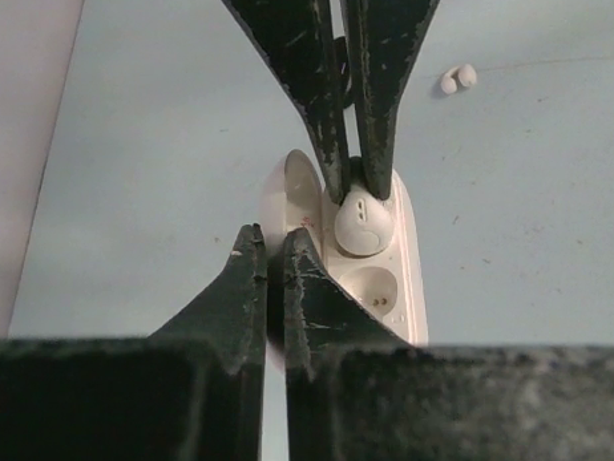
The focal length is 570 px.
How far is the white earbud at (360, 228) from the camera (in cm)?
15.2
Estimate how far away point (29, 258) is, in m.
0.627
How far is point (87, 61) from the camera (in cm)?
66.8
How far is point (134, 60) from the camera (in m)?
0.631
